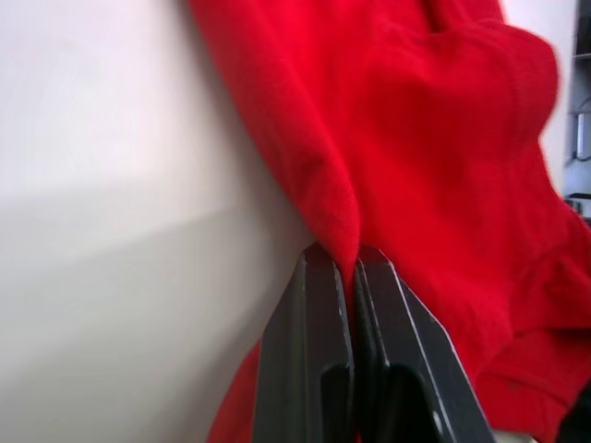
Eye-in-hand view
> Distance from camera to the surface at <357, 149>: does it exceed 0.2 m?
no
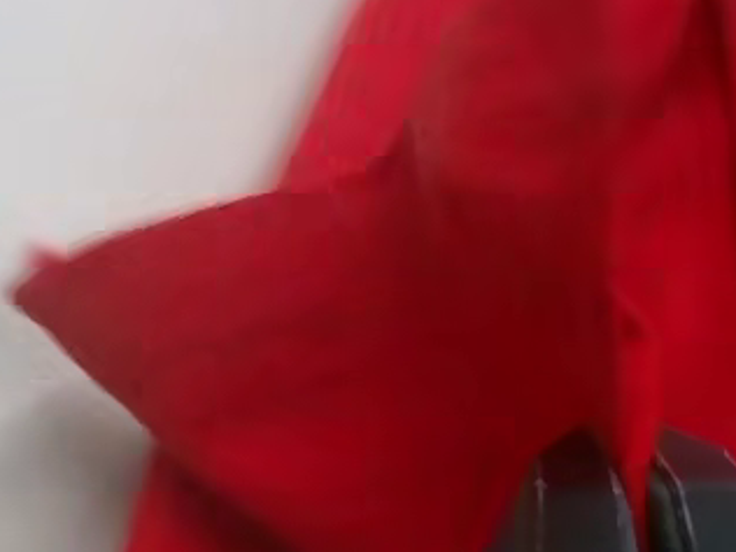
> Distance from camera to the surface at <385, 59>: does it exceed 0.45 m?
no
